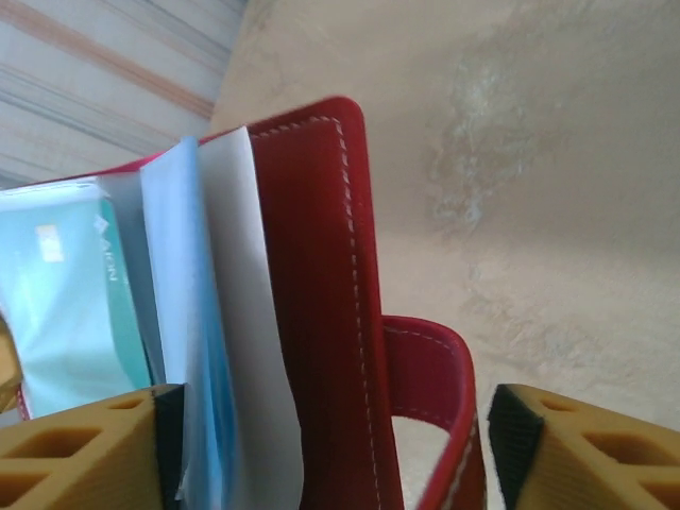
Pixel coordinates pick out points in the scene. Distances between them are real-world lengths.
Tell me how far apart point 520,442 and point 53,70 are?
2.490 ft

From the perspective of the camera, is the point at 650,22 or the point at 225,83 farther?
the point at 225,83

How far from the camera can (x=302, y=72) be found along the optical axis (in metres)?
0.528

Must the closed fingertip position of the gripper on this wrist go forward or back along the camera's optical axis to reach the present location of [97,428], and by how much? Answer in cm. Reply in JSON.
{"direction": "back", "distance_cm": 2.3}

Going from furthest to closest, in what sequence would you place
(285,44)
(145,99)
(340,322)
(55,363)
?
(145,99) > (285,44) > (55,363) > (340,322)

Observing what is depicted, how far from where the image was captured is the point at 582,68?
0.271 meters

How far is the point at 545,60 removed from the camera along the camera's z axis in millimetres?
291

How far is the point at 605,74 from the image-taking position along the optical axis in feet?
0.851

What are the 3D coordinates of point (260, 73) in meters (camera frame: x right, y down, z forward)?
(-0.113, -0.263, 0.615)

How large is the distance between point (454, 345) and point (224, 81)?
721 mm

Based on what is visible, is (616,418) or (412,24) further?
(412,24)

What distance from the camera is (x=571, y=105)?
0.886 feet

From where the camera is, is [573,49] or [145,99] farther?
[145,99]

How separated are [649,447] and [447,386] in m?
0.040

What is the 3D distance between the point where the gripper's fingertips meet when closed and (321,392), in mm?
14

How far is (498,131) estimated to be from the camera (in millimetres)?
304

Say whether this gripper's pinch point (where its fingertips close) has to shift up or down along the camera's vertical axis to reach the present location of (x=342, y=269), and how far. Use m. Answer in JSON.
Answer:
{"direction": "up", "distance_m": 0.030}

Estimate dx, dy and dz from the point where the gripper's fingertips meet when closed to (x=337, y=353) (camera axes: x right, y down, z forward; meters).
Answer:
(-0.001, -0.009, 0.010)

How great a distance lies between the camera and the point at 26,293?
12.8 centimetres

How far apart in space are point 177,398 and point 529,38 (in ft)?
1.100

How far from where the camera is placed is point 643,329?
21.5 centimetres

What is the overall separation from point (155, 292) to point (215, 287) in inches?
1.08

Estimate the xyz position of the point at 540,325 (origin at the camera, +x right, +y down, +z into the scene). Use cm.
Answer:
(12.3, 4.4, 25.2)

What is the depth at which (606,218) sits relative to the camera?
0.240m

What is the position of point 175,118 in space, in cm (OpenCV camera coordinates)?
(-28.3, -23.4, 72.9)

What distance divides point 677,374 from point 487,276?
113mm

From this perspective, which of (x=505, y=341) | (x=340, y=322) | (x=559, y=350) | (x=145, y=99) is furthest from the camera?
(x=145, y=99)
